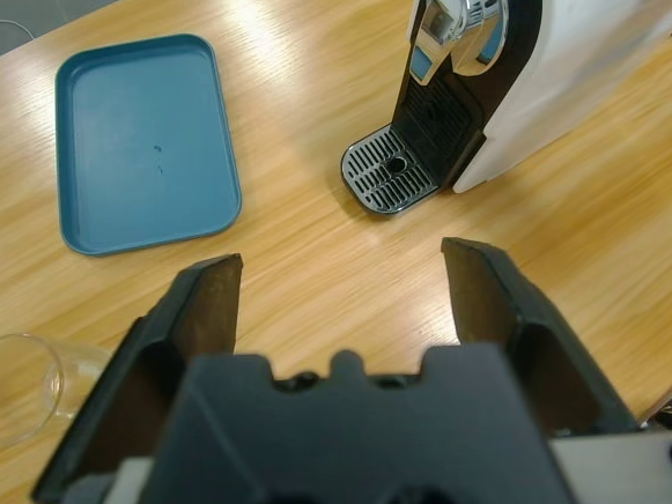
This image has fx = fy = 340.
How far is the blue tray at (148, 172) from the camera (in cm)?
33.0
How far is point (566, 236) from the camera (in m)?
0.347
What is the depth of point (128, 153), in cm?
34.7
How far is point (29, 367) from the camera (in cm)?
29.9
